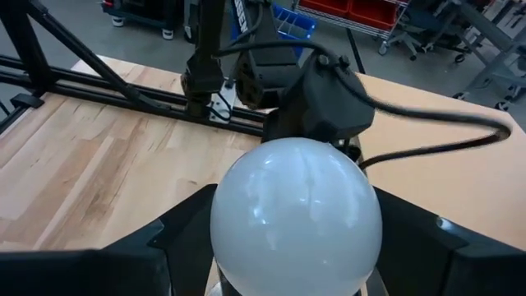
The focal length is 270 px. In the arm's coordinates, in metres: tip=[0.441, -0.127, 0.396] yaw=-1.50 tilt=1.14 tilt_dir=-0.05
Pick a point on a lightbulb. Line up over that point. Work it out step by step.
Lightbulb: pixel (297, 215)
Going straight down, the gripper lands at: (289, 194)
Error right in the image ≈ -0.006 m (as if seen from straight overhead; perspective puts the point's pixel right of the landing spot)
Error up in the image ≈ -0.022 m
Image right, in the arm's axes = (cos(yaw), sin(yaw)) = (cos(-1.50), sin(-1.50)) = (0.071, -0.997)
Image up, in the arm's axes = (-sin(yaw), cos(yaw)) = (0.997, 0.071)
Move = error right × image right + error up × image up = -0.006 × (0.071, -0.997) + (-0.022) × (0.997, 0.071) = (-0.022, 0.004) m
Goal = tip + move = (0.441, -0.127) + (-0.022, 0.004) = (0.419, -0.123) m
Length of the move = √((-0.022)² + 0.004²) = 0.022 m
Lined up before the move (within 0.02 m)? 0.022 ≥ 0.02, so no
